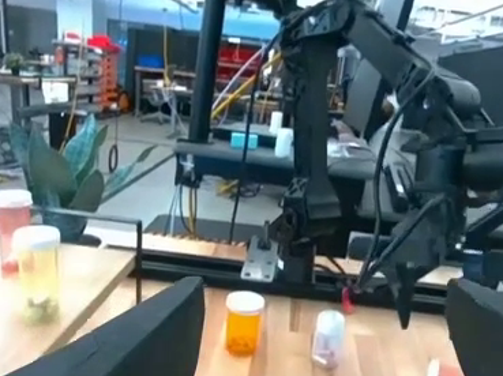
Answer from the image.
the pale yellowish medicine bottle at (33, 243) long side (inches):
2.5
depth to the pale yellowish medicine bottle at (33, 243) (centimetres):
27.5
